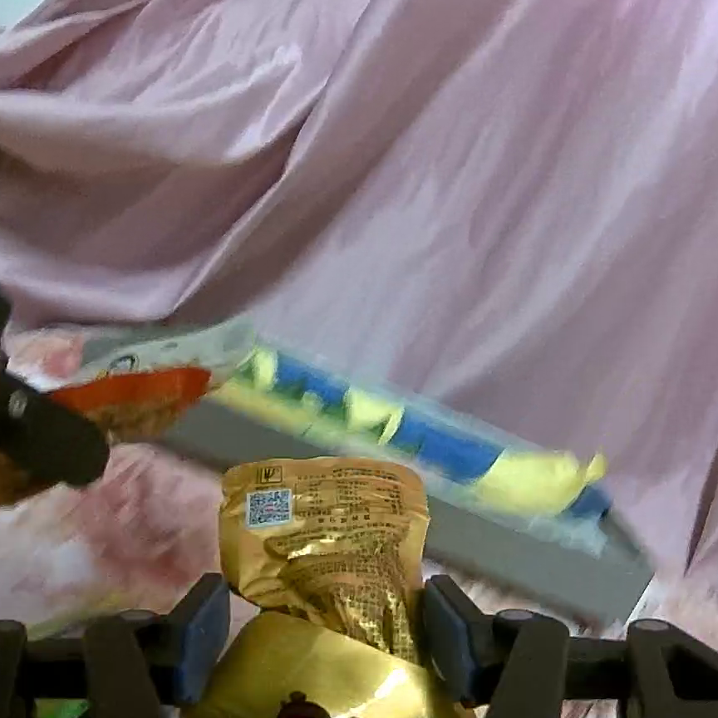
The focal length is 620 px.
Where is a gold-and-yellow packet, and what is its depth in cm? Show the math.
Location: (322, 540)
Edge pixels: (220, 547), (420, 562)
Size in the image = √((420 - 220)² + (562 - 547)²) = 201 px
True size ≈ 4.8 cm
Distance = focal length · true size / size in the image = 620 · 4.8 / 201 = 14.8 cm
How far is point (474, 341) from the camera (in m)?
0.567
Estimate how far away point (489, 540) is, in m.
0.300
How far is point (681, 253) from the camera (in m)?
0.514
